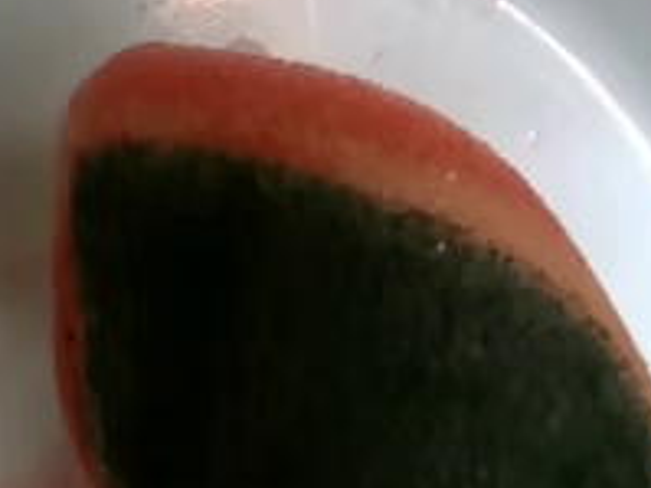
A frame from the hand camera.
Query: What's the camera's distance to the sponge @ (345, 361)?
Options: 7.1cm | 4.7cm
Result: 7.1cm
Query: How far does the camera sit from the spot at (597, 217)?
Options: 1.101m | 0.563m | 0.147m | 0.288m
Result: 0.147m
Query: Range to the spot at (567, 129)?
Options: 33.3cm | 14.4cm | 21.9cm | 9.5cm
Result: 14.4cm
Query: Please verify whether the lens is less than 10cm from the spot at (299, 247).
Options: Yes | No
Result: Yes
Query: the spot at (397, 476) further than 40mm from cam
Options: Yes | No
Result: Yes
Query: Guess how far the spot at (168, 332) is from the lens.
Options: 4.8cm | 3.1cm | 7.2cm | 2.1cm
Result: 7.2cm
